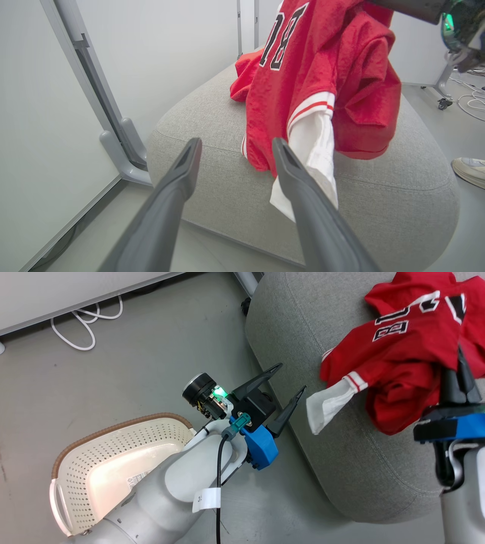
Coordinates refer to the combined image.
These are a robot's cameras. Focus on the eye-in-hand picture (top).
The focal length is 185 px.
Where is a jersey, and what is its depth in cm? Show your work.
Pixel: (303, 75)
Edge pixels: (245, 111), (398, 111)
Size in the image = 398 - 245 = 153 px
Actual size ~ 15.7 cm
Distance = focal length * actual size / size in the image = 185 * 15.7 / 153 = 19.0 cm
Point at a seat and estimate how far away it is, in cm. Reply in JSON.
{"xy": [212, 125], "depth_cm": 34.3}
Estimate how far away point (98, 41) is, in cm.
48.7
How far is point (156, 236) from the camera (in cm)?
6.1
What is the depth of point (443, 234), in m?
0.224
